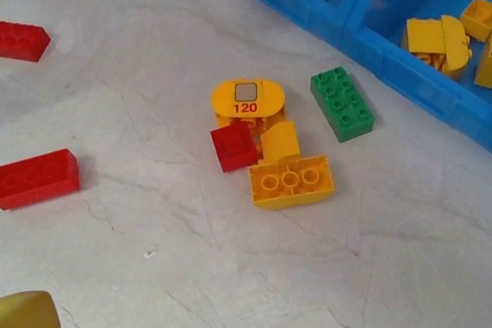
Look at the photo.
1. Which way should the wrist shift in the image, right or left, to go from hovering above the small red studded plastic brick @ [47, 176] to hovering above the dark green brick @ [344, 108]?
Right
2. In a mirrored, selfie-style preview of this shot, which way from the small red studded plastic brick @ [47, 176] is the dark green brick @ [344, 108]: left or right?
Left
